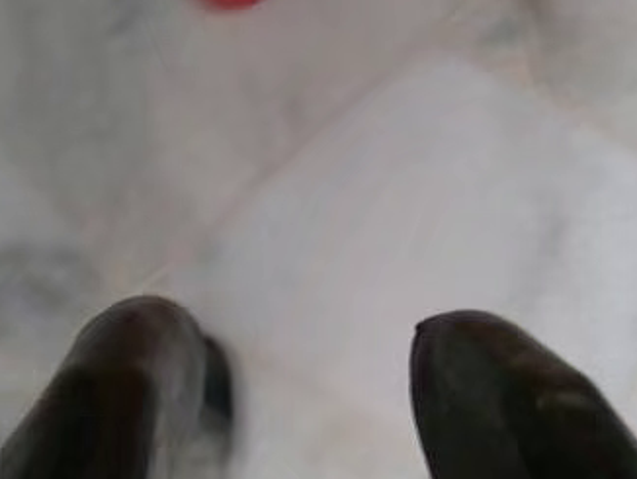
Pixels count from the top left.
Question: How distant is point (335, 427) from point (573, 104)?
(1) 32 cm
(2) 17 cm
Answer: 1

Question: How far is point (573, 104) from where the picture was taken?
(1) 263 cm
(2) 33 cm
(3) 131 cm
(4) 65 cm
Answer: 4

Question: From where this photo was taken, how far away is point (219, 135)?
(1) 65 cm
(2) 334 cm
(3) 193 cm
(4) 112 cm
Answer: 1

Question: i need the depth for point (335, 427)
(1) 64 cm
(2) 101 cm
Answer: 1

